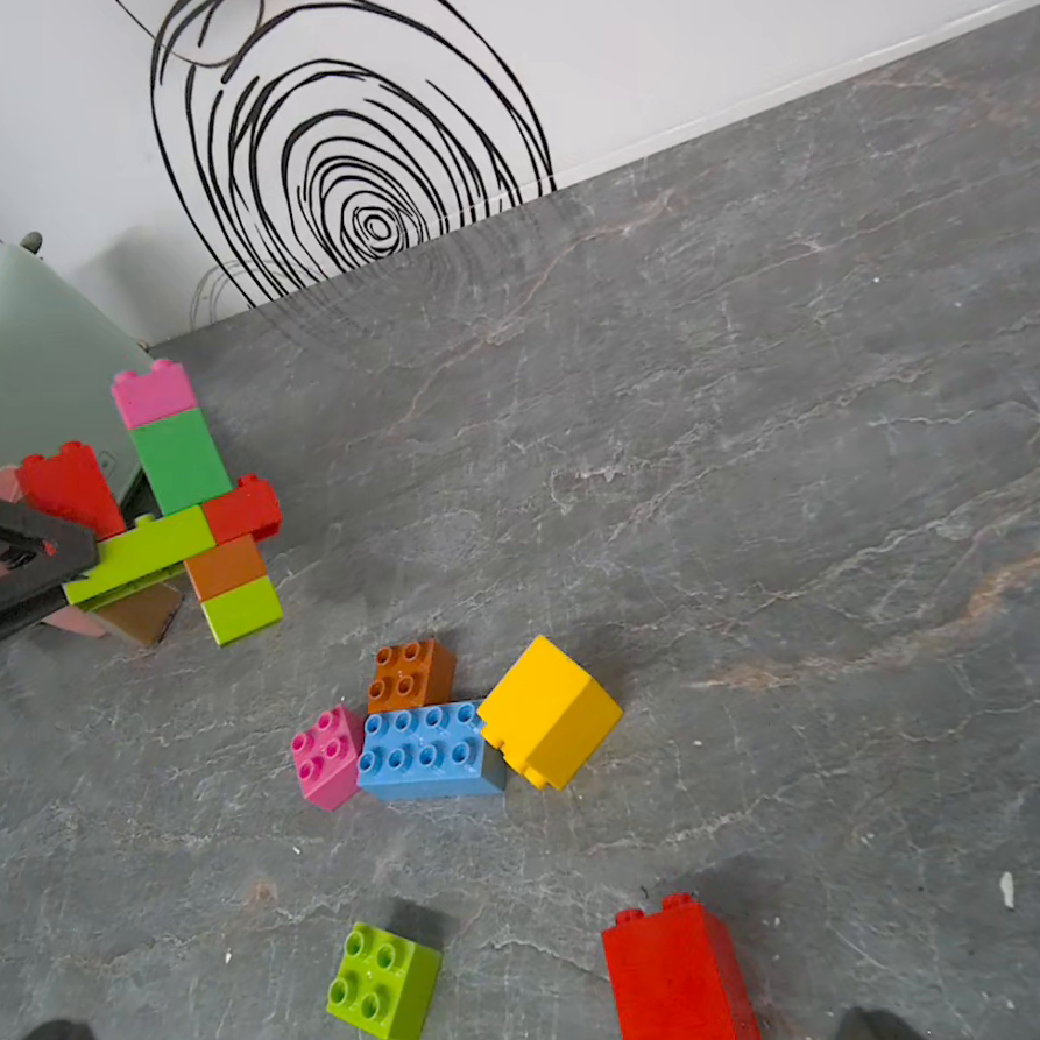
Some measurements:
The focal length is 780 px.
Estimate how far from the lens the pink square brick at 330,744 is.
13.9 inches
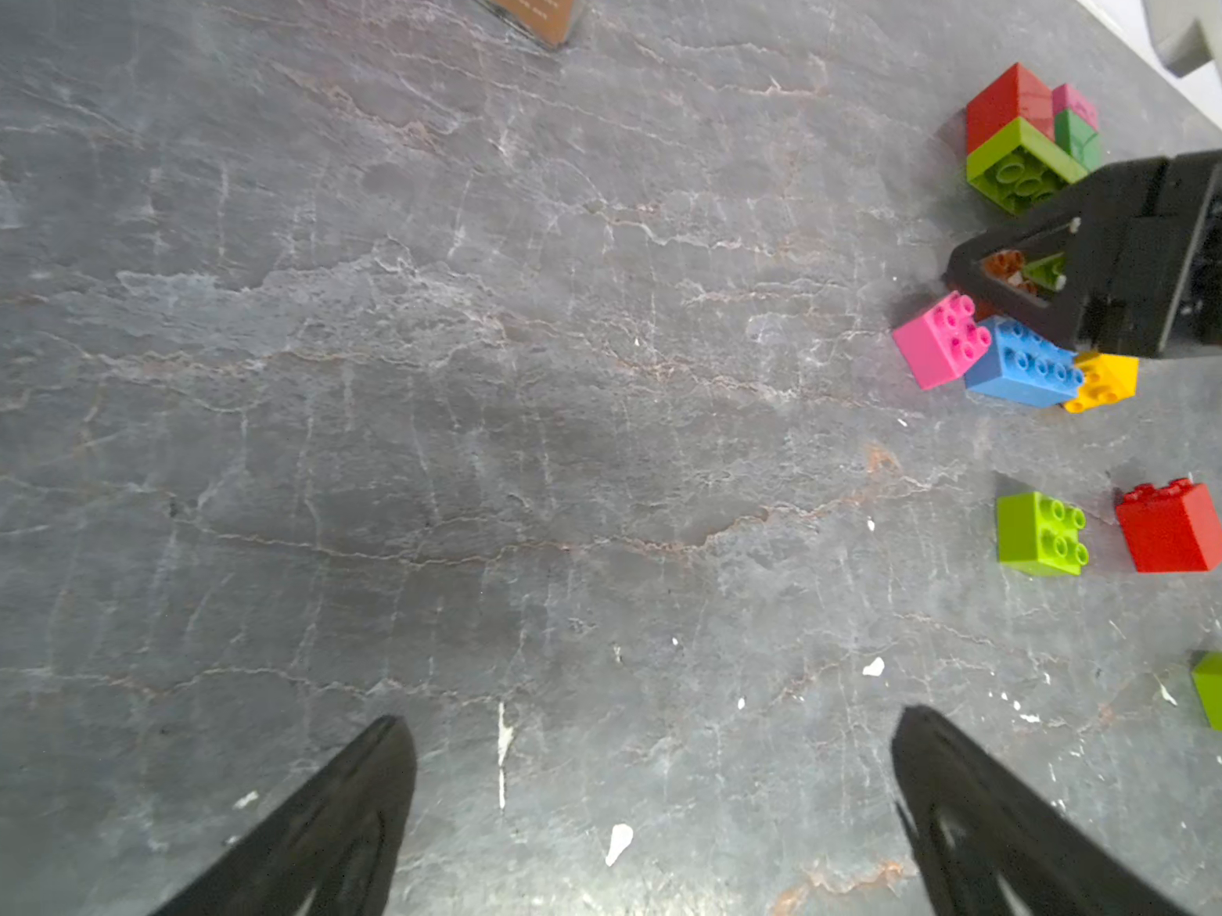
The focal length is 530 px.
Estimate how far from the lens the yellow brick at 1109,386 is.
11.2 inches
